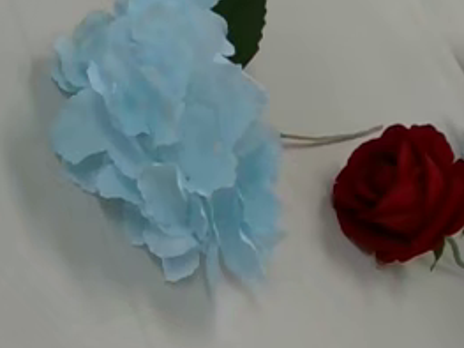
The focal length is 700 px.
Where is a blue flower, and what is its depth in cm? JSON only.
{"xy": [156, 108], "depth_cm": 31.5}
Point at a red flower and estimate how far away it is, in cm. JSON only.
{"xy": [401, 195], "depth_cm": 41.4}
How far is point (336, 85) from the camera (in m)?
0.537
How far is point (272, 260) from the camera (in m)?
0.397
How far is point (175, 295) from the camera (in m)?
0.342
